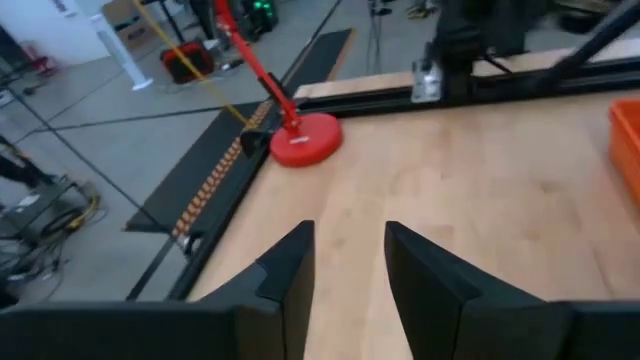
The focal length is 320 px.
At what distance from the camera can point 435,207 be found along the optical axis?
1.461 ft

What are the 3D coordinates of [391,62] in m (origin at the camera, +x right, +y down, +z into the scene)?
(0.555, -0.973, 2.606)

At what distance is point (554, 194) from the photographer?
40.7cm

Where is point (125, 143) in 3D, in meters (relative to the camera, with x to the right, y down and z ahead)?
(-1.758, -0.353, 2.865)

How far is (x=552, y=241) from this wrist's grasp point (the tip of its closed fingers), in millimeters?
359

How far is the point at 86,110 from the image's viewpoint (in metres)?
3.89

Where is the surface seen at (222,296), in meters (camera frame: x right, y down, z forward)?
(-0.019, 0.021, 0.060)

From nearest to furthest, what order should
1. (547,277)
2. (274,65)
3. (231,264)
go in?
1. (547,277)
2. (231,264)
3. (274,65)

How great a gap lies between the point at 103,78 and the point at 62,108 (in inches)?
29.82

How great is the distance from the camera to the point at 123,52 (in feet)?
11.94

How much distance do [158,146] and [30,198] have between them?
88.6 cm

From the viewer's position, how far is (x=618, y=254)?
33.3 cm

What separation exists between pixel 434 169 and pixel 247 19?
4.08 meters

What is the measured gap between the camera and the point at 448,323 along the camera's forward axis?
0.213ft

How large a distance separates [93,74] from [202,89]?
253.4 centimetres

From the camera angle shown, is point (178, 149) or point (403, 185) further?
point (178, 149)

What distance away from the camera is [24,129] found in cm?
346.8

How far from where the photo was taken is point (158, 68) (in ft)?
14.18

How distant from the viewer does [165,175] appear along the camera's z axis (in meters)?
2.26

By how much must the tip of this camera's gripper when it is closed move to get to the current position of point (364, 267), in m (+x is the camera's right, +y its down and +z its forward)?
(0.042, 0.087, 0.297)

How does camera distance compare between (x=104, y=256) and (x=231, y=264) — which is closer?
(x=231, y=264)

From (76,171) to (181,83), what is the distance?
151.5 centimetres

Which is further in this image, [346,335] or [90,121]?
[90,121]

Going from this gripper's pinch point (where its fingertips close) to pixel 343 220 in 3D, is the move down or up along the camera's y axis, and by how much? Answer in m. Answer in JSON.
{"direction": "down", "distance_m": 0.035}

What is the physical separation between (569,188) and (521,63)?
1.114ft

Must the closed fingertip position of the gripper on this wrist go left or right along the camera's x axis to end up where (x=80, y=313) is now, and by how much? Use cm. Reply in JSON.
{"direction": "left", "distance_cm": 3.6}

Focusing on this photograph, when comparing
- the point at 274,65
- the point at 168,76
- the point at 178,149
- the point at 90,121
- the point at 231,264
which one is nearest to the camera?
the point at 231,264
